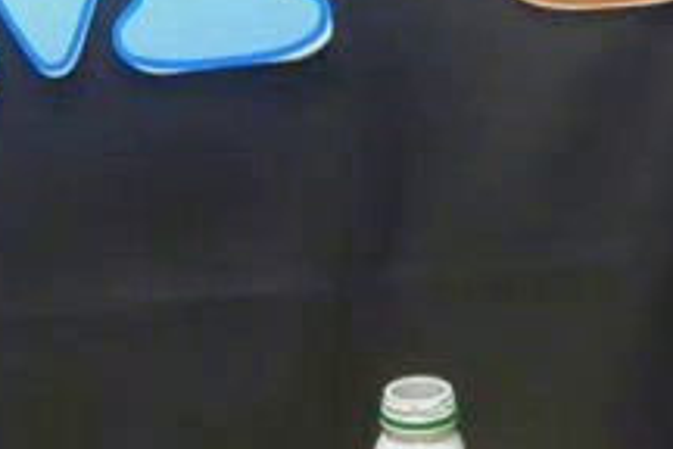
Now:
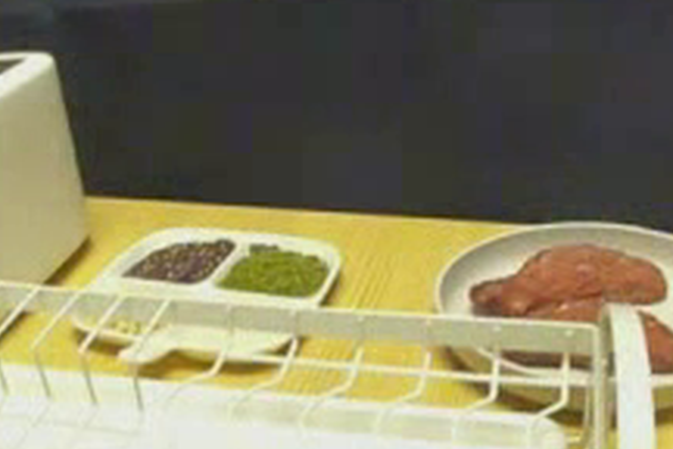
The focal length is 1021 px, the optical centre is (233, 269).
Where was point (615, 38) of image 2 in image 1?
[113, 346]
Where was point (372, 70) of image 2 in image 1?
out of view
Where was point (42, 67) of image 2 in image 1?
out of view
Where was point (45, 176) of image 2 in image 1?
out of view
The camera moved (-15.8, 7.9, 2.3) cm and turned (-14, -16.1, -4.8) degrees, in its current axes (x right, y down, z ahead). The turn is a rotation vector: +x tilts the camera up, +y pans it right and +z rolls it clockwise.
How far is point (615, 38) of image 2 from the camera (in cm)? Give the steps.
Same point in image 1: (113, 346)
Lens distortion: too large to triangulate
Estimated depth ≈ 69.3 cm
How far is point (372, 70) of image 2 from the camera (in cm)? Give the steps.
Same point in image 1: out of view, so can't triangulate
Estimated depth ≈ 77.2 cm
